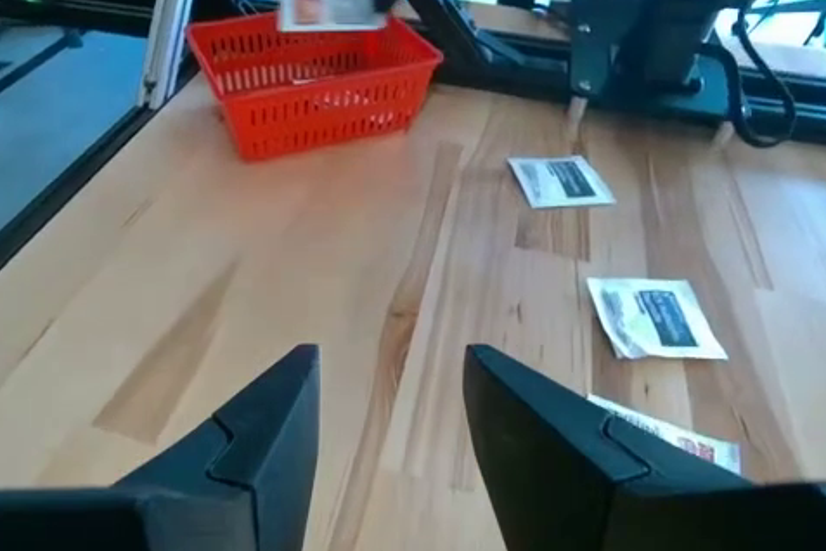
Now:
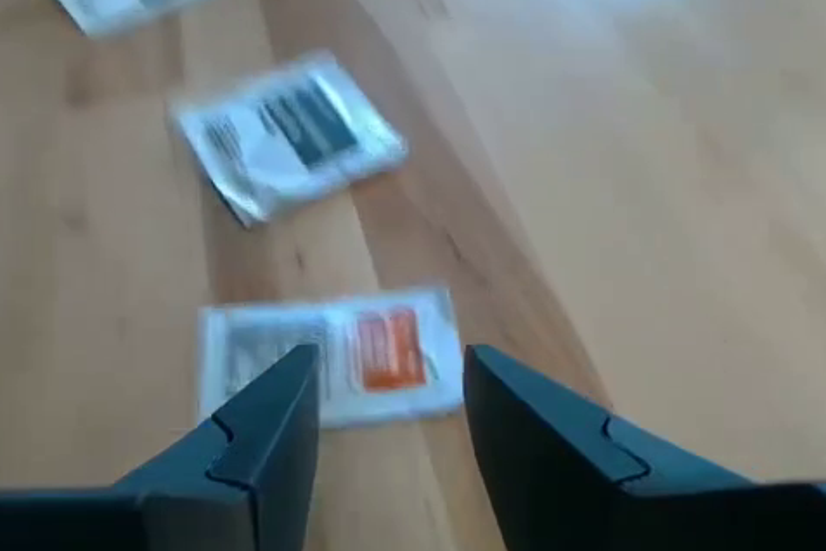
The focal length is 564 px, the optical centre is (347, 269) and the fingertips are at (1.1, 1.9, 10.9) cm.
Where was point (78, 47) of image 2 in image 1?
[526, 211]
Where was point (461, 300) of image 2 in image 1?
[744, 457]
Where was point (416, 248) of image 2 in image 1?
[720, 417]
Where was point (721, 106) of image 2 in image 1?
out of view
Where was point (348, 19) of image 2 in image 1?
[701, 263]
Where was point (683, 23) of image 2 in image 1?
out of view
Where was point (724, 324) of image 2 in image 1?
out of view
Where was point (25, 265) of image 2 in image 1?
[487, 324]
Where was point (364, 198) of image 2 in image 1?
[692, 373]
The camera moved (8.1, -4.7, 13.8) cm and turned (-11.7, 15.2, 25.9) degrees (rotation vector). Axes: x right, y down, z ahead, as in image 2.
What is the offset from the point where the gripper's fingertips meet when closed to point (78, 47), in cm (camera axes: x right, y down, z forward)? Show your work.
Match in image 1: (526, 211)
Lens distortion: small
Corrected for the turn = (526, 211) rotated by (11.7, -15.2, -25.9) degrees = (311, 57)
Parallax in x = 311 - 78 = 233 px
Pixels from centre = 311 - 347 = -36 px
Depth = (focal length * move right - pixels from centre * move ahead) / parallax = (564 * 8.1 - (-36) * 13.8) / 233 = (4568.4 - (-496.8)) / 233 = 5065.2 / 233 = 21.7 cm
Right of the camera ≈ -10.5 cm
Down from the camera ≈ -8.7 cm
From the fingertips = (right, down, depth) - fingertips = (-10.5, -8.7, 21.7) - (1.1, 1.9, 10.9) = (-11.6, -10.6, 10.8) cm
Between the fingers? no
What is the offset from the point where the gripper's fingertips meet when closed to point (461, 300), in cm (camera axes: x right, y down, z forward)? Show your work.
Match in image 1: (744, 457)
Lens distortion: small
Corrected for the turn = (744, 457) rotated by (11.7, -15.2, -25.9) degrees = (562, 191)
Parallax in y = 191 - 300 = -109 px
Pixels from centre = 191 - 269 = -78 px
Depth = (focal length * move down - pixels from centre * move ahead) / parallax = (564 * (-4.7) - (-78) * 13.8) / (-109) = (-2650.8 - (-1076.4)) / (-109) = -1574.4 / (-109) = 14.4 cm
Right of the camera = (x - centre x) * depth / focal length = (461 - 347) * 14.4 / 564 = 2.9 cm
Down from the camera = (y - centre y) * depth / focal length = (300 - 269) * 14.4 / 564 = 0.8 cm
From the fingertips = (right, down, depth) - fingertips = (2.9, 0.8, 14.4) - (1.1, 1.9, 10.9) = (1.8, -1.1, 3.5) cm
Between the fingers? no
